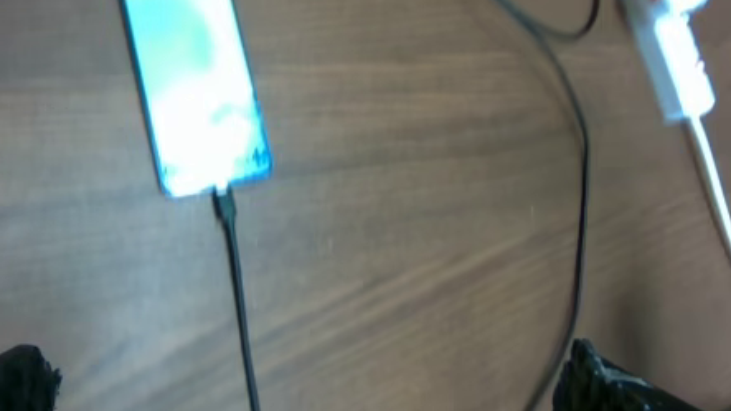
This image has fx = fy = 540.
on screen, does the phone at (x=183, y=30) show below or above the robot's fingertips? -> Above.
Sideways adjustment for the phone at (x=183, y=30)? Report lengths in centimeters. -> Left: 8.7 centimeters.
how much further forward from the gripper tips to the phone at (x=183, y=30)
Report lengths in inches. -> 11.9 inches.
